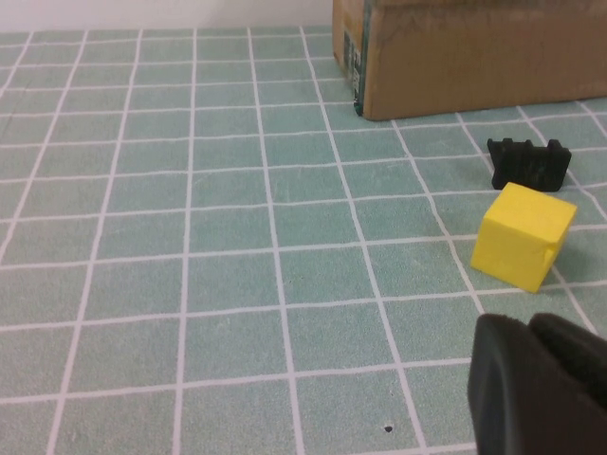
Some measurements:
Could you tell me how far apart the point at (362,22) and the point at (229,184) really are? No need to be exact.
~6 in.

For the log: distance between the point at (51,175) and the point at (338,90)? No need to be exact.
~9 in.

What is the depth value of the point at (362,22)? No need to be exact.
~16 in.

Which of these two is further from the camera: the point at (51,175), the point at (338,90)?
The point at (338,90).

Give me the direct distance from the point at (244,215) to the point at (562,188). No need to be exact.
~8 in.

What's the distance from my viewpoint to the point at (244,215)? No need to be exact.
~14 in.

